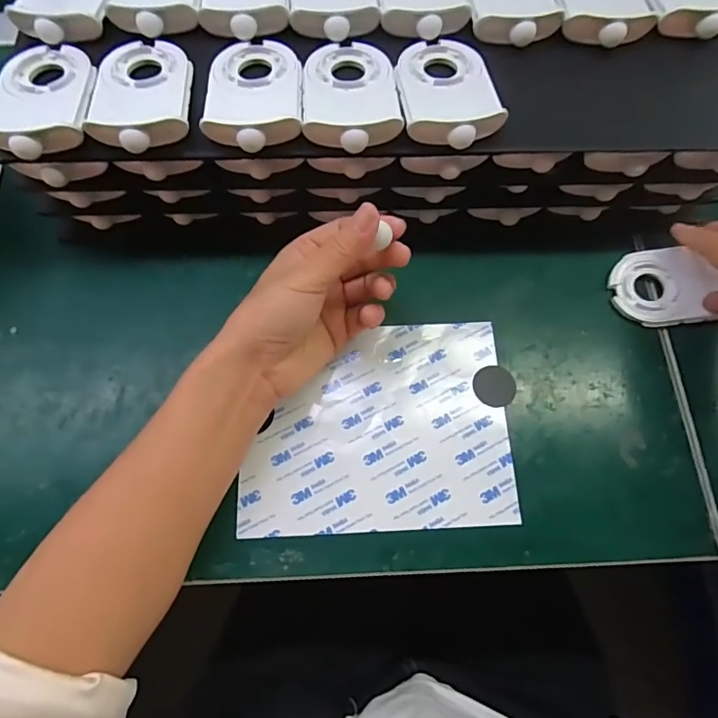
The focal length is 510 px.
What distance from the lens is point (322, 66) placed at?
0.32 meters

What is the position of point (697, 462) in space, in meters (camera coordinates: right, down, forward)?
(0.220, 0.067, 0.327)

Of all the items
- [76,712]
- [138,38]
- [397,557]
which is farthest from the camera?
[138,38]

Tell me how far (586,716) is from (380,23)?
58.2 centimetres

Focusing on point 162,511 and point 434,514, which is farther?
point 434,514

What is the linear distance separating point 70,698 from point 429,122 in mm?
347

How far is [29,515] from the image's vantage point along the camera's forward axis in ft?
1.03

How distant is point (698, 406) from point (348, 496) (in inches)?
9.58

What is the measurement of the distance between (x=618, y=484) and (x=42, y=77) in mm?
446

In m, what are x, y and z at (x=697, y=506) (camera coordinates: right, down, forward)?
(0.212, 0.093, 0.317)

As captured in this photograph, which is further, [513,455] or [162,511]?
[513,455]

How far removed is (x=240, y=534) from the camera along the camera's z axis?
308 mm

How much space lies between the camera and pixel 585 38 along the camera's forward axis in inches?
13.24

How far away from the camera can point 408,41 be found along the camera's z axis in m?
0.33

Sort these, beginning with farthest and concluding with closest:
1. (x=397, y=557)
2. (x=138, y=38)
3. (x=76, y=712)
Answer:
(x=138, y=38) → (x=397, y=557) → (x=76, y=712)

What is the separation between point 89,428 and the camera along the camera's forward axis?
334 mm

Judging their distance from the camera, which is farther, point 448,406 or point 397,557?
point 448,406

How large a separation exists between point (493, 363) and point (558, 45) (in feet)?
0.72

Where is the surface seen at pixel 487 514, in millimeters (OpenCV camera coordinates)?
(80, 96, 313)

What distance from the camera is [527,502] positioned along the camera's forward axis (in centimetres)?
31.6

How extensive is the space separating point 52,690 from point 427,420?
0.24 meters

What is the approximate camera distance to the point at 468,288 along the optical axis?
0.37m

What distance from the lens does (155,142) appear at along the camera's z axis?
0.989 ft
